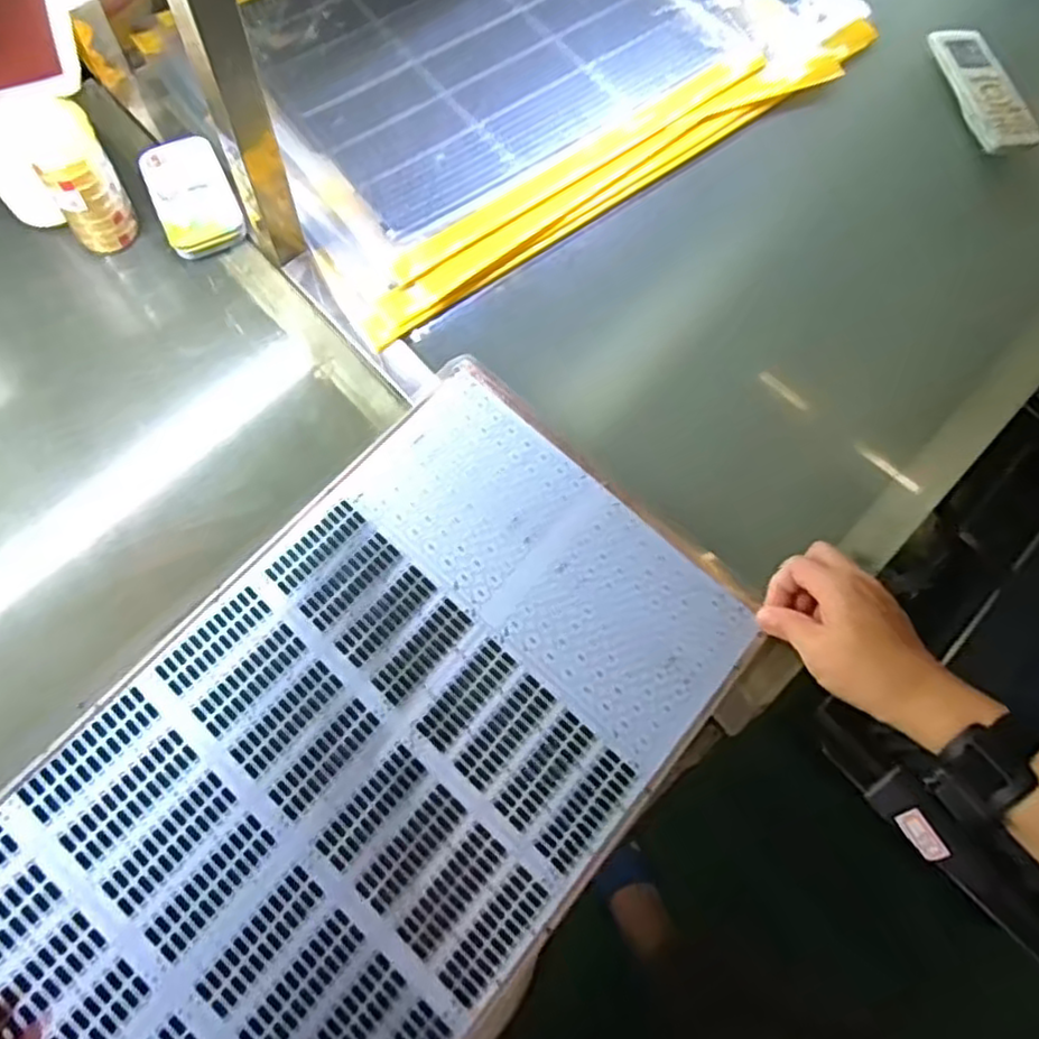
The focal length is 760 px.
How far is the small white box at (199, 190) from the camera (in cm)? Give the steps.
Edge pixels: (172, 141), (215, 252)
Real size ~ 10.3 cm
Size in pixels = sqrt((215 - 172)**2 + (252 - 141)**2) = 119 px
Depth = focal length * real size / size in pixels = 760 * 10.3 / 119 = 65.8 cm
